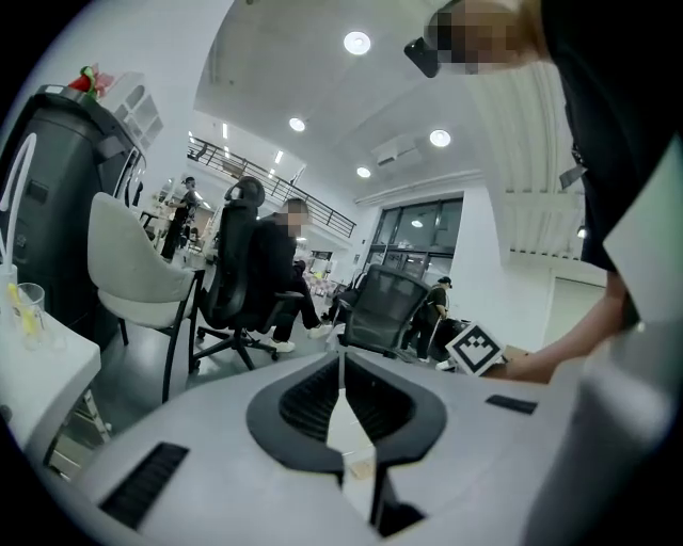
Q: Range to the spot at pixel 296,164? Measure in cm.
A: around 556 cm
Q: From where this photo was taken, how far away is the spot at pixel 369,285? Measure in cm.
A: around 107 cm
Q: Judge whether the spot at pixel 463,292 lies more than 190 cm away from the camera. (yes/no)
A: yes
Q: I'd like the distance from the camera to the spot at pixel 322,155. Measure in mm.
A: around 5512 mm
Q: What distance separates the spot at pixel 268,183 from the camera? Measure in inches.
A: around 188 in
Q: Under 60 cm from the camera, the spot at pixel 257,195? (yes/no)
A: no
